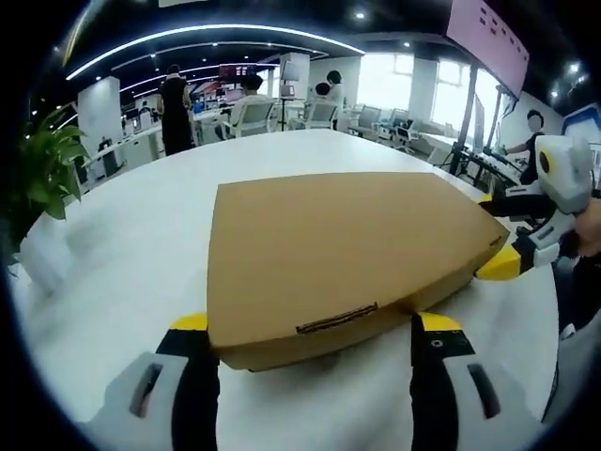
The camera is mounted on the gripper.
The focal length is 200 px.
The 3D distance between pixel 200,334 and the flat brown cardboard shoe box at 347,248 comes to 9.5 cm.
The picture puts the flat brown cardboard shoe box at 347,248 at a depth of 11.5 cm.
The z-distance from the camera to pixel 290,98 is 294.9 cm.
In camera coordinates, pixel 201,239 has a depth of 24.9 cm.
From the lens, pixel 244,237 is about 11.8 cm away.
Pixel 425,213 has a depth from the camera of 15.0 cm.
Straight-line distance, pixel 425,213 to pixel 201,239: 27.3 cm.
